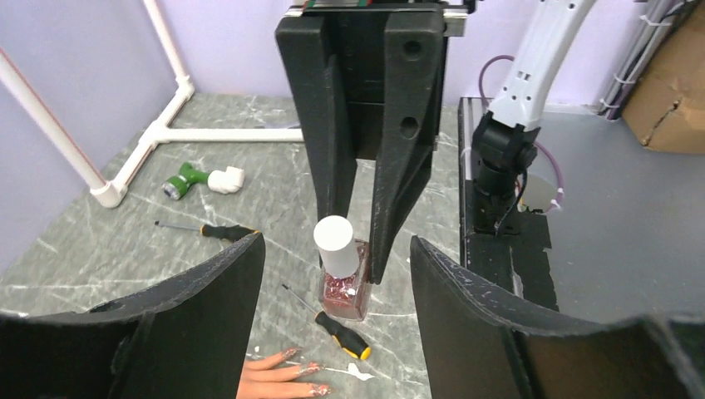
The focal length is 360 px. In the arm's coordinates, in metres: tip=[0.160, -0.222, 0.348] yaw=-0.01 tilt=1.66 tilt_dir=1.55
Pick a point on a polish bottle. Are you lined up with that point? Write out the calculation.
Polish bottle: pixel (343, 286)
Spot straight below the gripper: (336, 243)
Offset right in the image ~ 0.000 m
Offset up in the image ~ -0.003 m
Image right, in the arm's axes = (cos(yaw), sin(yaw)) = (cos(-0.01), sin(-0.01)) = (1.000, -0.010)
Image up, in the arm's axes = (-sin(yaw), cos(yaw)) = (0.010, 1.000)
Move = offset right * image right + offset up * image up = 0.000 * (1.000, -0.010) + (-0.003) * (0.010, 1.000) = (0.000, -0.003) m
Goal = tip + move = (0.160, -0.222) + (0.000, -0.003) = (0.160, -0.225) m
Length of the move = sqrt(0.000**2 + (-0.003)**2) = 0.003 m
Lined up (within 0.02 m)? 0.003 < 0.02, so yes
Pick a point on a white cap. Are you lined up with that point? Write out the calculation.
White cap: pixel (333, 237)
Spot straight below the gripper: (336, 243)
Offset right in the image ~ 0.000 m
Offset up in the image ~ -0.004 m
Image right, in the arm's axes = (cos(yaw), sin(yaw)) = (cos(-0.01), sin(-0.01)) = (1.000, -0.010)
Image up, in the arm's axes = (-sin(yaw), cos(yaw)) = (0.010, 1.000)
Move = offset right * image right + offset up * image up = 0.000 * (1.000, -0.010) + (-0.004) * (0.010, 1.000) = (0.000, -0.004) m
Goal = tip + move = (0.160, -0.222) + (0.000, -0.004) = (0.160, -0.226) m
Length of the move = sqrt(0.000**2 + (-0.004)**2) = 0.004 m
Lined up (within 0.02 m)? 0.004 < 0.02, so yes
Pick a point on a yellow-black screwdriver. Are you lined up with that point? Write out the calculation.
Yellow-black screwdriver: pixel (348, 340)
Spot straight below the gripper: (336, 243)
Offset right in the image ~ -0.024 m (as if seen from straight overhead; perspective puts the point's pixel right of the landing spot)
Offset up in the image ~ 0.093 m (as if seen from straight overhead; perspective puts the point's pixel below the landing spot)
Image right, in the arm's axes = (cos(yaw), sin(yaw)) = (cos(-0.01), sin(-0.01)) = (1.000, -0.010)
Image up, in the arm's axes = (-sin(yaw), cos(yaw)) = (0.010, 1.000)
Move = offset right * image right + offset up * image up = -0.024 * (1.000, -0.010) + 0.093 * (0.010, 1.000) = (-0.023, 0.093) m
Goal = tip + move = (0.160, -0.222) + (-0.023, 0.093) = (0.137, -0.129) m
Length of the move = sqrt((-0.023)**2 + 0.093**2) = 0.096 m
Lined up (within 0.02 m)? 0.096 >= 0.02, so no
